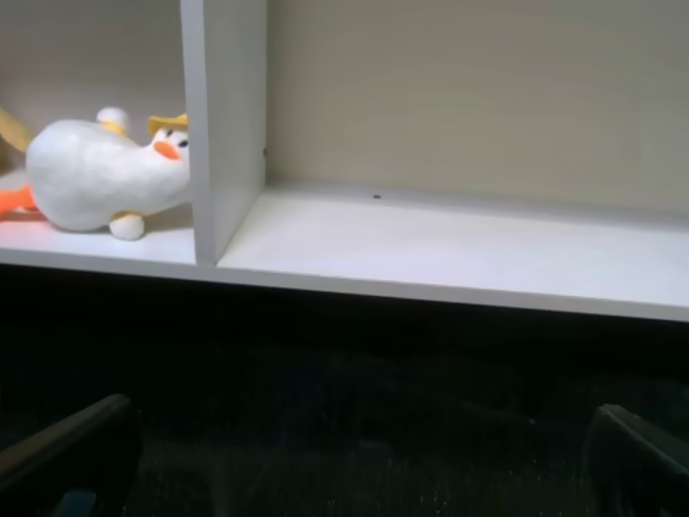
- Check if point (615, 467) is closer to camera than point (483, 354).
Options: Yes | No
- Yes
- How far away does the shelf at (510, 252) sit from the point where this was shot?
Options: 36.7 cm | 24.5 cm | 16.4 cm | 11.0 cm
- 36.7 cm
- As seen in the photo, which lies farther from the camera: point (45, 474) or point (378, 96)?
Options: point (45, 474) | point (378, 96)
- point (378, 96)
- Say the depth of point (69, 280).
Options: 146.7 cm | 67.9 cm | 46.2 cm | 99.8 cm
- 46.2 cm
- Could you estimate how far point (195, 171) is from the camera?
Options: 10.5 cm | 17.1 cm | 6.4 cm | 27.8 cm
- 27.8 cm
